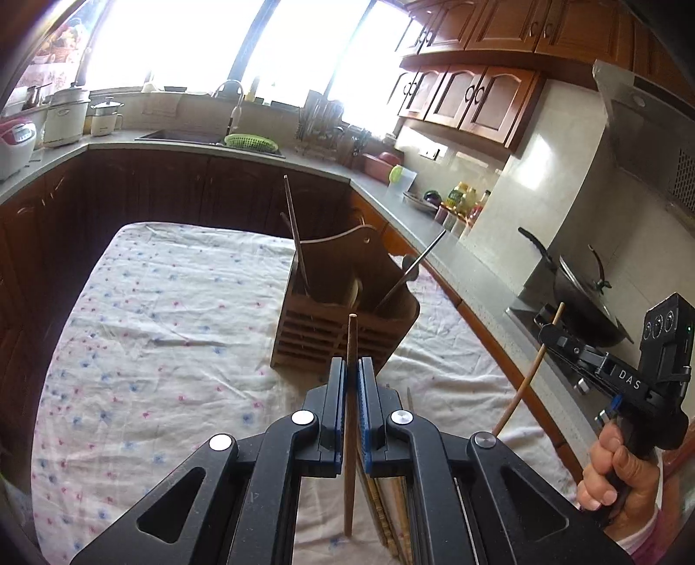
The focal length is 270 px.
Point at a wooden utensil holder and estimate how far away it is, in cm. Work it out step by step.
Location: (312, 326)
Edge pixels: (286, 289), (418, 314)
Span in the image = sqrt((418 - 286)^2 + (314 - 289)^2) = 134 px
Physical span ≈ 14.5 cm
Distance = focal length * physical span / span in the image = 270 * 14.5 / 134 = 29.2 cm
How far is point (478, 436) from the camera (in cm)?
6.3
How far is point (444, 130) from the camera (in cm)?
118.4
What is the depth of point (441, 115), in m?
1.07
